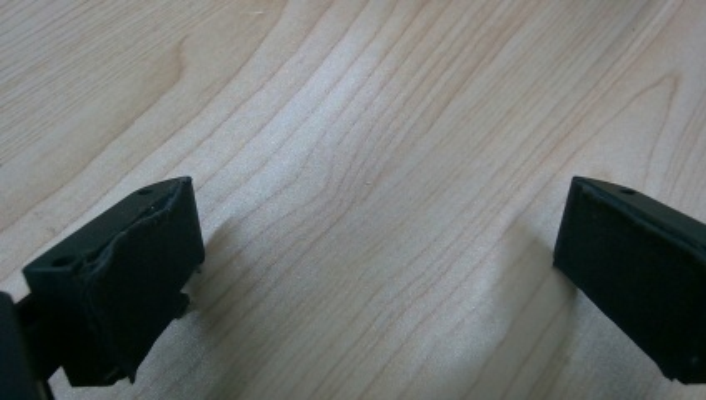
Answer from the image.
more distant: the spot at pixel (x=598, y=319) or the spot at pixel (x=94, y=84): spot at pixel (x=94, y=84)
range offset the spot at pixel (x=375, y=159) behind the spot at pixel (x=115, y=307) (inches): 1.9
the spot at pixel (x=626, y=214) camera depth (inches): 2.6
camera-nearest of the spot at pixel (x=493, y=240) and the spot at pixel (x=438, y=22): spot at pixel (x=493, y=240)
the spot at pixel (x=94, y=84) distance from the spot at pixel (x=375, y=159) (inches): 3.7
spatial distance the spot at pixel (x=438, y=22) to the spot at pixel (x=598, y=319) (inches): 4.1
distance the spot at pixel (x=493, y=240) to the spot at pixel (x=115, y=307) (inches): 3.4
